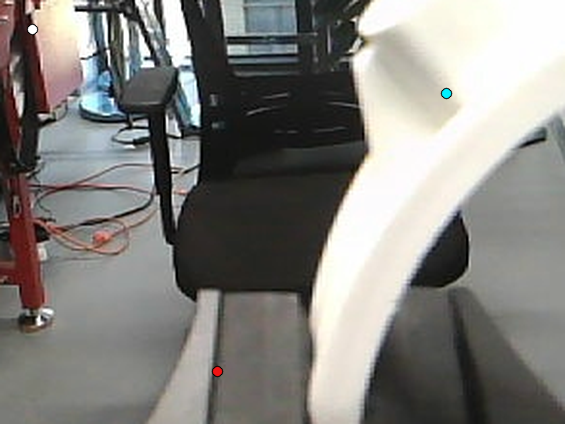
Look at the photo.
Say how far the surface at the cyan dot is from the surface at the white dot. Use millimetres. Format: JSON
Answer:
{"value_mm": 2108}
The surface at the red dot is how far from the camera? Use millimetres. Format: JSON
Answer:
{"value_mm": 94}
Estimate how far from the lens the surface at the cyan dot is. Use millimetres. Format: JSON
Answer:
{"value_mm": 84}
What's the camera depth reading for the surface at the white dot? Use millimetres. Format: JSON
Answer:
{"value_mm": 2079}
